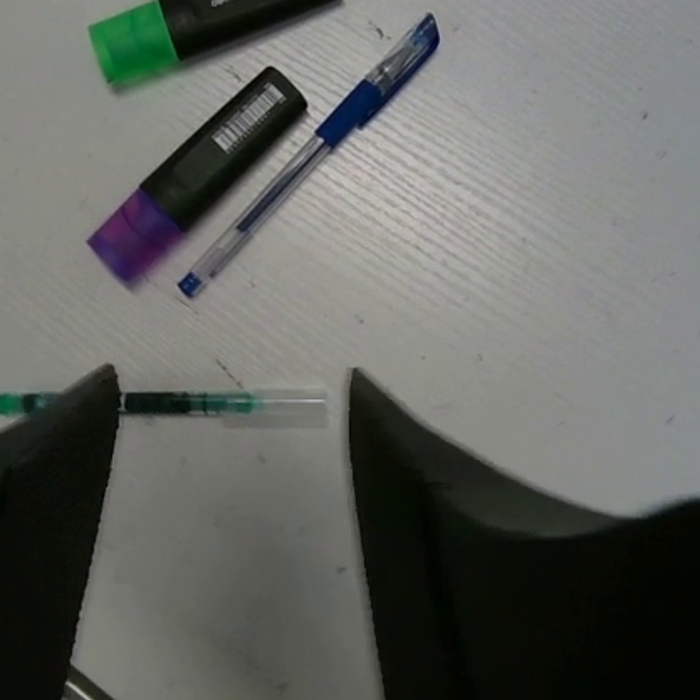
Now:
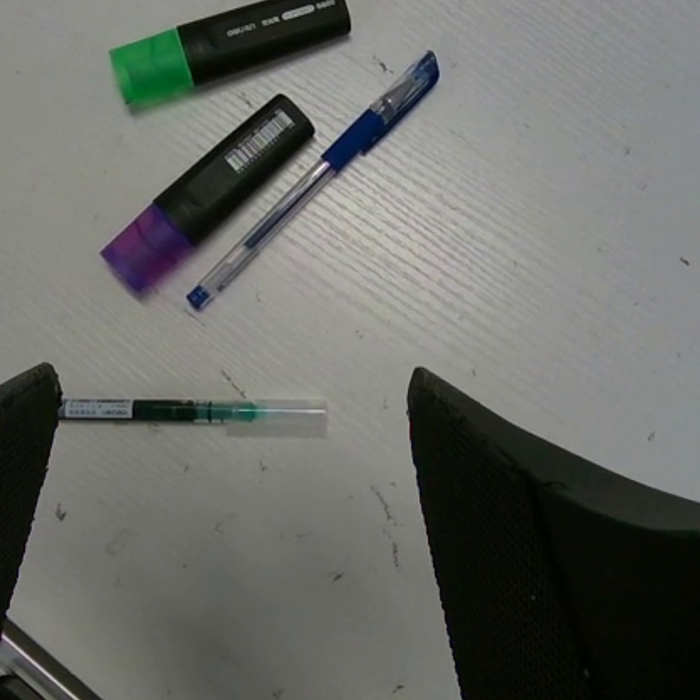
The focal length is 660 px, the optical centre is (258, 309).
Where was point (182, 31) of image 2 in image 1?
[163, 2]
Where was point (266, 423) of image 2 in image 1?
[264, 414]
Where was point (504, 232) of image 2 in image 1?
[511, 207]
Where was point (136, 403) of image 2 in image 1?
[129, 396]
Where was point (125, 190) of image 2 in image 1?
[111, 174]
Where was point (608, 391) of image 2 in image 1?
[623, 374]
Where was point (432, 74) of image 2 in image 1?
[432, 39]
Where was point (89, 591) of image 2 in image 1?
[90, 586]
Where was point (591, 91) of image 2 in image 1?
[605, 51]
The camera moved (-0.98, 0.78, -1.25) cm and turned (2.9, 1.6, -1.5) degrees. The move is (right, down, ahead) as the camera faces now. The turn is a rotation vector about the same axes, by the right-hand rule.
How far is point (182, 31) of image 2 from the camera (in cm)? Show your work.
Match in image 1: (163, 2)
Lens distortion: small
Without the rotation = (163, 2) rotated by (-2.9, -1.6, 1.5) degrees = (154, 38)
Parallax in x = 154 - 182 = -28 px
Pixels from centre = 154 - 258 = -104 px
Depth = (focal length * move right - pixels from centre * move ahead) / parallax = (660 * (-0.98) - (-104) * (-1.25)) / (-28) = (-646.8 - 130) / (-28) = -776.8 / (-28) = 27.7 cm
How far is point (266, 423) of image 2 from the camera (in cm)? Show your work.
Match in image 1: (264, 414)
Lens distortion: small
Without the rotation = (264, 414) rotated by (-2.9, -1.6, 1.5) degrees = (242, 448)
Parallax in y = 448 - 423 = 25 px
Pixels from centre = 448 - 309 = 139 px
Depth = (focal length * move down - pixels from centre * move ahead) / parallax = (660 * 0.78 - 139 * (-1.25)) / 25 = (514.8 - (-173.75)) / 25 = 688.55 / 25 = 27.5 cm
